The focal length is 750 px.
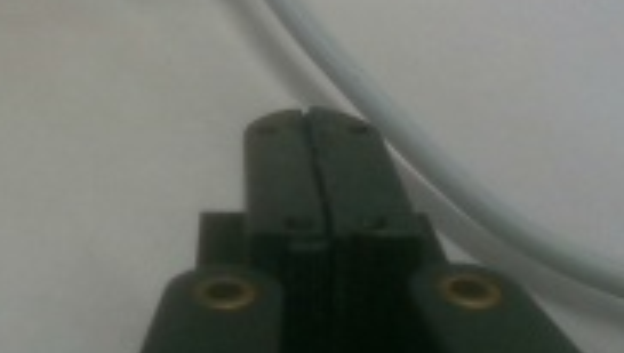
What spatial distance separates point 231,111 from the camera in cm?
18.5

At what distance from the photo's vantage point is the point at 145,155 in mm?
175

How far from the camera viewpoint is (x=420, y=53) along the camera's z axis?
0.652 feet

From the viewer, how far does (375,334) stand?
0.084 m

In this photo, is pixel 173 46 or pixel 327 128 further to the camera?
pixel 173 46

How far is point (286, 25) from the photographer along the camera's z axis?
0.189m

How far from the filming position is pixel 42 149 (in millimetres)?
173

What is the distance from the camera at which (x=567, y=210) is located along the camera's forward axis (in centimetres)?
18.1

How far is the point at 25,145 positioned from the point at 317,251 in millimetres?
114

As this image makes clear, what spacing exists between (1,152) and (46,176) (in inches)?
0.51

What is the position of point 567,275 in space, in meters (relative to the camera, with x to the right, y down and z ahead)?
(0.054, 0.021, 0.168)

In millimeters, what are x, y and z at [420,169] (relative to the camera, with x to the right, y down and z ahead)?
(25, -2, 176)

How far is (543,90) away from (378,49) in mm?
43

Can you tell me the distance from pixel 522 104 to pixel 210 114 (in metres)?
0.079

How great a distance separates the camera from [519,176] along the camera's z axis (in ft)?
0.604

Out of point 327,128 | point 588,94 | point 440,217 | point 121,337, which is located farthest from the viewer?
point 588,94

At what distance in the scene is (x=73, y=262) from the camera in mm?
161

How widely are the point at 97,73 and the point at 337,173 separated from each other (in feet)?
0.358

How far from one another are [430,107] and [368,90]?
19mm

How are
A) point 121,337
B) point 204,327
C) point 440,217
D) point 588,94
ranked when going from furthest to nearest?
point 588,94, point 440,217, point 121,337, point 204,327

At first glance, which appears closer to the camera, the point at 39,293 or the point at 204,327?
the point at 204,327

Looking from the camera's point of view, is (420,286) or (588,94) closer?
(420,286)

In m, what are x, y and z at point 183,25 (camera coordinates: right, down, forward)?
(-0.035, -0.041, 0.196)
